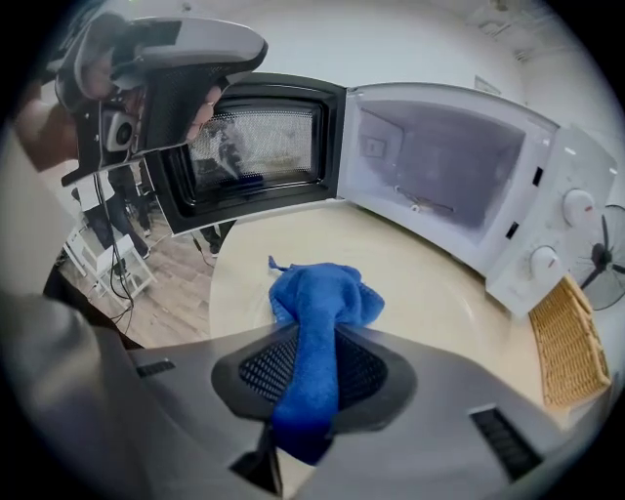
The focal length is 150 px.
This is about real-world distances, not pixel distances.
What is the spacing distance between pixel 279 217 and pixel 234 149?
0.487ft

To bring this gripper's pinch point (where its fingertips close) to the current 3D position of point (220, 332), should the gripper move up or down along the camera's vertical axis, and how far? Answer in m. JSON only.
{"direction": "down", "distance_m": 0.025}

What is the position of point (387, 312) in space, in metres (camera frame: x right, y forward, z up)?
(0.076, 0.142, -0.066)

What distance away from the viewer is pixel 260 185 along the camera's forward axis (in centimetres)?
25.1

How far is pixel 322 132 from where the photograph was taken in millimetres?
239

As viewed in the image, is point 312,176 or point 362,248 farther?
point 312,176

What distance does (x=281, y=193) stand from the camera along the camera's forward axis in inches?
10.76

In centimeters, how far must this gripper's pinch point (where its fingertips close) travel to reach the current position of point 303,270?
3.9

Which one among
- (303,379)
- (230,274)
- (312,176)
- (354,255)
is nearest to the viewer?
(303,379)

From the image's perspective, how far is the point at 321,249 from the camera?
21.7 cm

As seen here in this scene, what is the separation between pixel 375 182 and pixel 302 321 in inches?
15.83

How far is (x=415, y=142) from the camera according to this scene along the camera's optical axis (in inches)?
13.12

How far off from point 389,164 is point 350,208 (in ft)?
0.791

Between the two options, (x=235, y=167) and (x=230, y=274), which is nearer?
(x=230, y=274)

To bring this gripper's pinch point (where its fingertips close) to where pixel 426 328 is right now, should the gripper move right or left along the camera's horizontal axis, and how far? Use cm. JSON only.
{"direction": "right", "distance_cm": 12.5}

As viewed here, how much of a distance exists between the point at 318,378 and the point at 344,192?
340 millimetres

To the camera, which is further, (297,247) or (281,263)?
(297,247)

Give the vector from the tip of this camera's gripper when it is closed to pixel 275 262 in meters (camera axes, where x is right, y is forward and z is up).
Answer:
(-0.047, 0.087, 0.037)

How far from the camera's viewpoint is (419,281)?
0.173 metres

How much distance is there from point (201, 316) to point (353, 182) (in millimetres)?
1211

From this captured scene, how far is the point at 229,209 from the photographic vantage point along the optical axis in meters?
0.240

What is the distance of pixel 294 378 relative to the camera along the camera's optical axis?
8.5 centimetres

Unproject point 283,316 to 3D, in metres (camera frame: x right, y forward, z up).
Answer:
(-0.026, 0.114, -0.054)

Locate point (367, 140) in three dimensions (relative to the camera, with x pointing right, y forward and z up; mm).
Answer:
(133, 315, 284)

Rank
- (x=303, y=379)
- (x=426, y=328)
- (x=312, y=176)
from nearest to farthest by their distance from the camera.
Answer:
(x=303, y=379) → (x=426, y=328) → (x=312, y=176)

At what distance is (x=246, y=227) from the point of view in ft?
0.854

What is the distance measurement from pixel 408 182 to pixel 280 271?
46.6 cm
